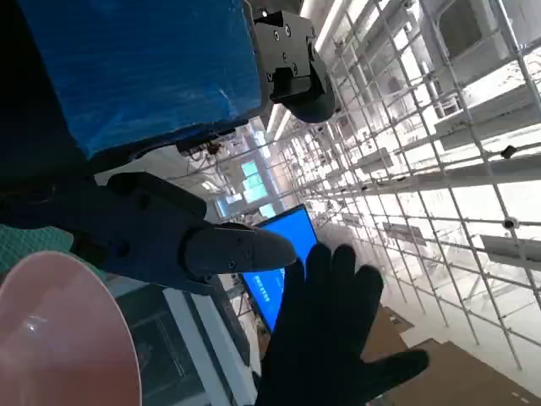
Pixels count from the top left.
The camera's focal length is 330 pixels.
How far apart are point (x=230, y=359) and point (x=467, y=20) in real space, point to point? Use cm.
About 309.8 cm
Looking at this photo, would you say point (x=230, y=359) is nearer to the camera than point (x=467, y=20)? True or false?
True
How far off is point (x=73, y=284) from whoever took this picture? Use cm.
About 32.7 cm
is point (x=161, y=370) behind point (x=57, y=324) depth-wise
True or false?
True
